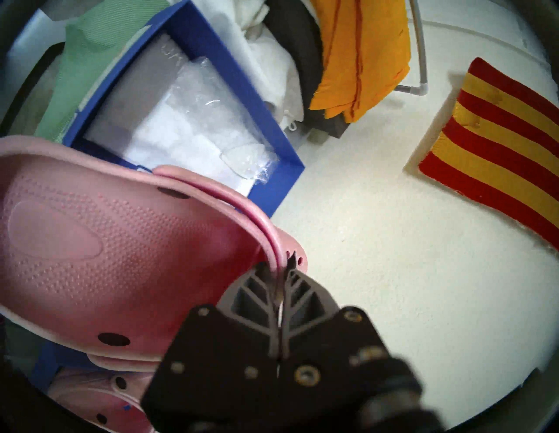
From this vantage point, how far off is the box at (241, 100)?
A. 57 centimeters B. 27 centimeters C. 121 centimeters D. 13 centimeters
B
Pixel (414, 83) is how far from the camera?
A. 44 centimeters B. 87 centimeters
A
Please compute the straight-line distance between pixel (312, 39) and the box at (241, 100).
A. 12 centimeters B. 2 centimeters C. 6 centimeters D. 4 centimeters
A
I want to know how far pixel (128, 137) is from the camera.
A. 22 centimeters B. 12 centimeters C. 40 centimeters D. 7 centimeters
A
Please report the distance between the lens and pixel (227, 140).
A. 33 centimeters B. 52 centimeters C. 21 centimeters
A
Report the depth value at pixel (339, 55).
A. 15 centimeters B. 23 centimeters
B
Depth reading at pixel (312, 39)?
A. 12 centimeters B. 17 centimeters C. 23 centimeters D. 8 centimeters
C
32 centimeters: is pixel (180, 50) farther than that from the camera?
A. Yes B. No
B
